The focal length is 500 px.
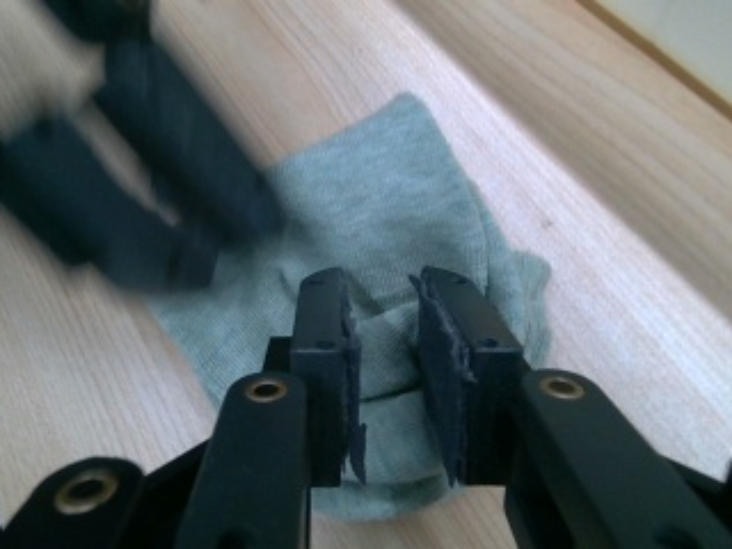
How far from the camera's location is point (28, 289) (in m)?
0.140

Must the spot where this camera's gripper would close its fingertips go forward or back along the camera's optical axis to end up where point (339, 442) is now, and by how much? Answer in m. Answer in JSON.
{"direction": "back", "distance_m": 0.042}

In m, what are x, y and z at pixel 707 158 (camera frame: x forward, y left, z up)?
(0.137, -0.091, 0.031)

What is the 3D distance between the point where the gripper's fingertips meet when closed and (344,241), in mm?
16

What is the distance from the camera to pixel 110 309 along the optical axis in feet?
0.446

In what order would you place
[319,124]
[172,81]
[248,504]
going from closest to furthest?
[248,504] → [172,81] → [319,124]

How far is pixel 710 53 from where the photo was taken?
0.132m

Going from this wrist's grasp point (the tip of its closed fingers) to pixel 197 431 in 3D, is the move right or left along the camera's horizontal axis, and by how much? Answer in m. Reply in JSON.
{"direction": "left", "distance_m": 0.045}

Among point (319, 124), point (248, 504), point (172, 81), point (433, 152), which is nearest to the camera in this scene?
point (248, 504)

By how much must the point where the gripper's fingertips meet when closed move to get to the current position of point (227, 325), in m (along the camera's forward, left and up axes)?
(0.002, 0.035, -0.006)

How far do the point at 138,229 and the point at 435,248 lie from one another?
0.194 ft

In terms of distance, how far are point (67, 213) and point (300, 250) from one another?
0.052 m

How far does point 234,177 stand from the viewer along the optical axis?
0.289 feet

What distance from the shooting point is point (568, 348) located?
12.3 cm

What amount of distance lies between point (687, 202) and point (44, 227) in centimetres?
14.8

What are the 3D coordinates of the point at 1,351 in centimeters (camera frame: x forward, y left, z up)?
(13.4, 10.3, -2.2)

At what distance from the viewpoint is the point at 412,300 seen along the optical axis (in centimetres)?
10.6

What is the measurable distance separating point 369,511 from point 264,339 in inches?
1.66

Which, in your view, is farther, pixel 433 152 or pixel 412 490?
pixel 433 152

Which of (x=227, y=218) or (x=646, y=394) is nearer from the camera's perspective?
(x=227, y=218)

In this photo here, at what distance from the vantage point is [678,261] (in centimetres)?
12.9

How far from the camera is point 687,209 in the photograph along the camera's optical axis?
0.133 metres

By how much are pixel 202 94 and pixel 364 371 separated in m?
0.060

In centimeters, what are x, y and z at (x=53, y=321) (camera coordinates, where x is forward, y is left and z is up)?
(13.6, 8.9, -1.3)

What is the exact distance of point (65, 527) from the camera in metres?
0.047

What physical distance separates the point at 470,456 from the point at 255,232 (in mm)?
49
